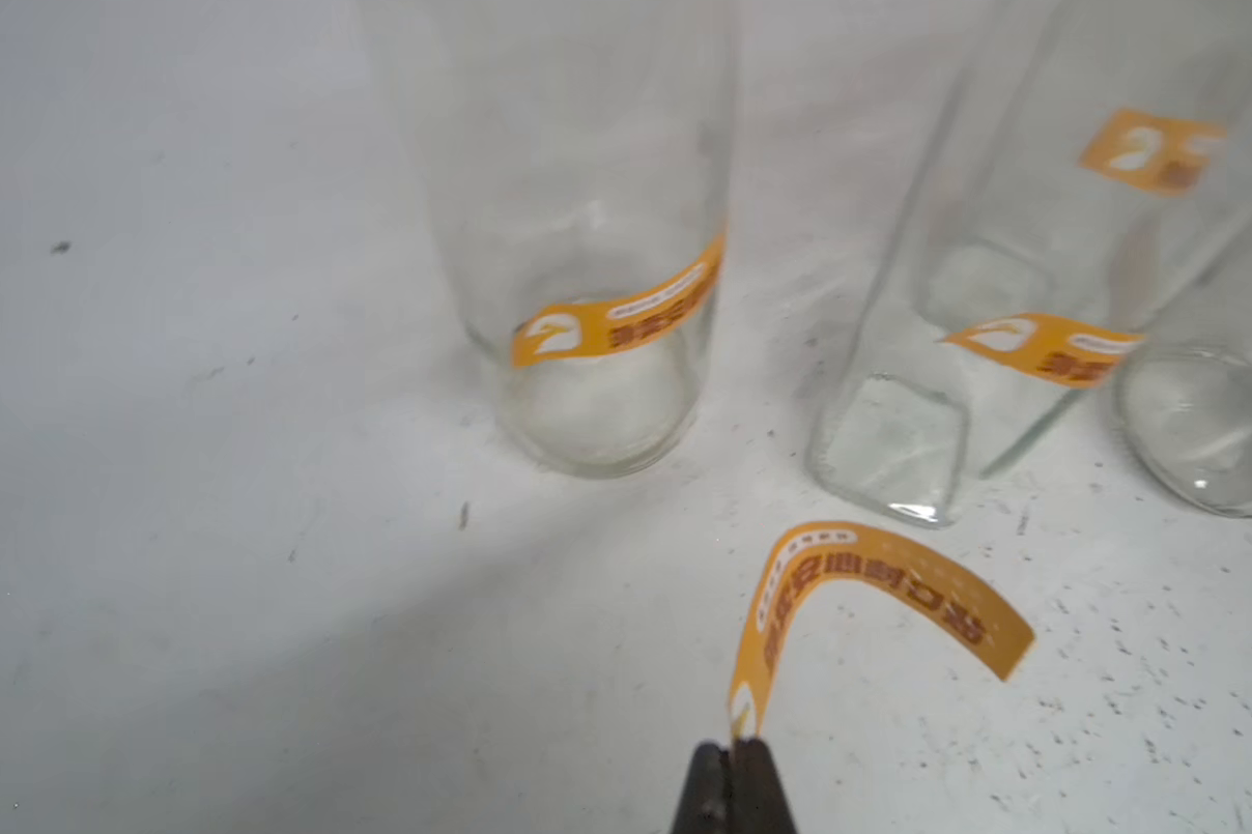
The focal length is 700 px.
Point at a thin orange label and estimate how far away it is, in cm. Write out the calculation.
Position in the image: (1057, 349)
Edge pixels: (966, 330), (1117, 363)
Span in the image = √((1117 − 966)² + (363 − 330)²) = 155 px
True span ≈ 3.2 cm
Depth = focal length × true span ÷ span in the image = 700 × 3.2 ÷ 155 = 14.5 cm
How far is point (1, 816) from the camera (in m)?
0.18
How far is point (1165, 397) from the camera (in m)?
0.27
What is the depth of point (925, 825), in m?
0.20
